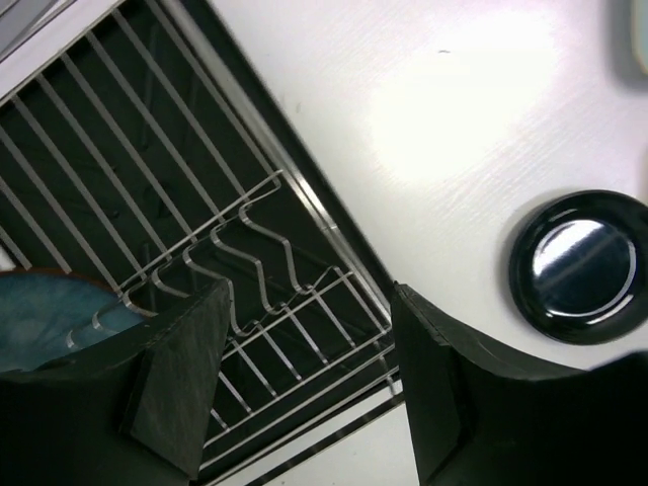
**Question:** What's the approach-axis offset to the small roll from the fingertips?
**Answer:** I don't see any small roll in this image.

**Question:** Point to a teal plate, then give the depth in centimeters.
**Answer:** x=50, y=315, 30.6 cm

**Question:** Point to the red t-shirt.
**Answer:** I don't see any red t-shirt in this image.

